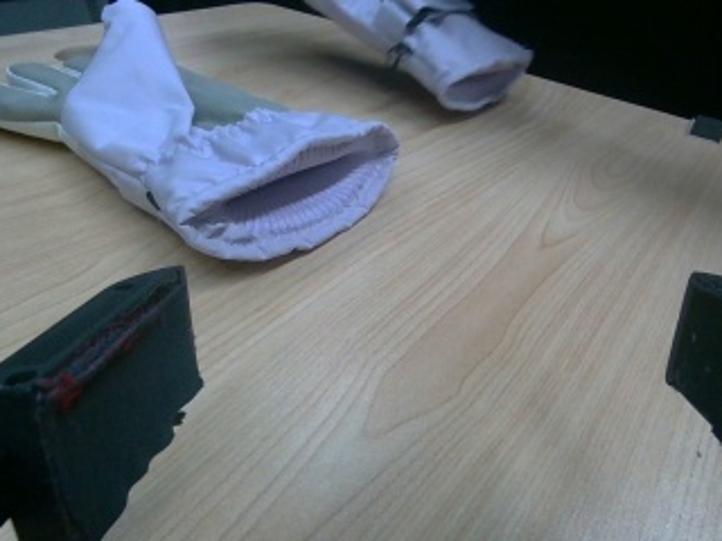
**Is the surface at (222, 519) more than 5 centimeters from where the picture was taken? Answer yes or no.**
yes

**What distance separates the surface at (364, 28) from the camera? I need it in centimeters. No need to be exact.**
Close to 34 centimeters.

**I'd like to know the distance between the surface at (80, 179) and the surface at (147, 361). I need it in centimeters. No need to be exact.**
About 21 centimeters apart.

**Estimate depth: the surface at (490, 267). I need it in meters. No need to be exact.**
Close to 0.21 meters.

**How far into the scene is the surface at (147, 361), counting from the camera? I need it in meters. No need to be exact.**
Roughly 0.07 meters from the viewpoint.

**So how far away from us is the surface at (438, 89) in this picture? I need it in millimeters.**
Somewhere near 318 millimeters.

